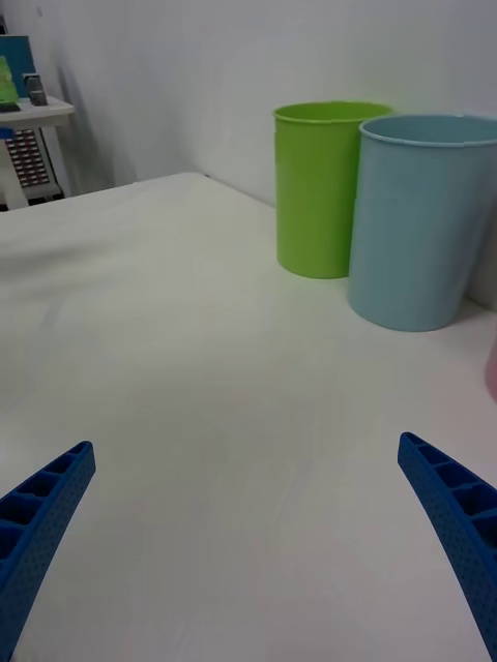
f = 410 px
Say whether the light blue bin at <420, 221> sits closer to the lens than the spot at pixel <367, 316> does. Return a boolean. True
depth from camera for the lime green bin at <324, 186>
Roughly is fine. 53 cm
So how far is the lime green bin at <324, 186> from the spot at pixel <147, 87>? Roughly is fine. 89 cm
